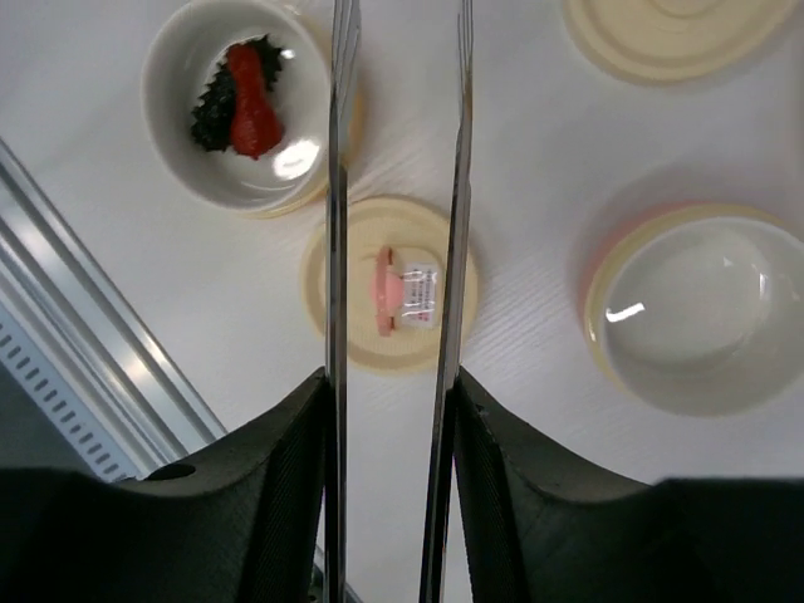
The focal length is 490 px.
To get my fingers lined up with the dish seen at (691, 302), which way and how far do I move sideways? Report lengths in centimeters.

17.6 centimeters to the right, roughly.

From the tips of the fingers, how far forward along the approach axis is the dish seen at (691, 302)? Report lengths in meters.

Approx. 0.107 meters.

